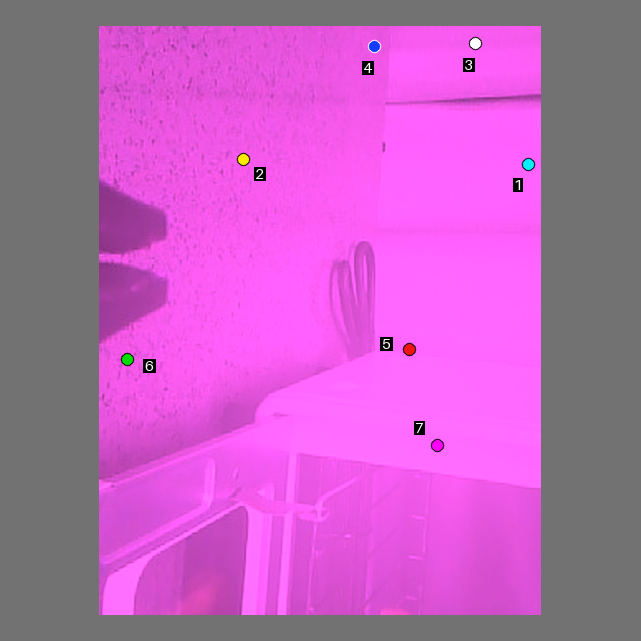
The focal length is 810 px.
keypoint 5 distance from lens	66.8 cm.
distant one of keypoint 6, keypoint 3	Keypoint 3.
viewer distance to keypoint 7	36.6 cm.
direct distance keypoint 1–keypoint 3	10.9 cm.
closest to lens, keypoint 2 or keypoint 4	Keypoint 2.
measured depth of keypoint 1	63.3 cm.
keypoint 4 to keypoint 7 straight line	37.1 cm.
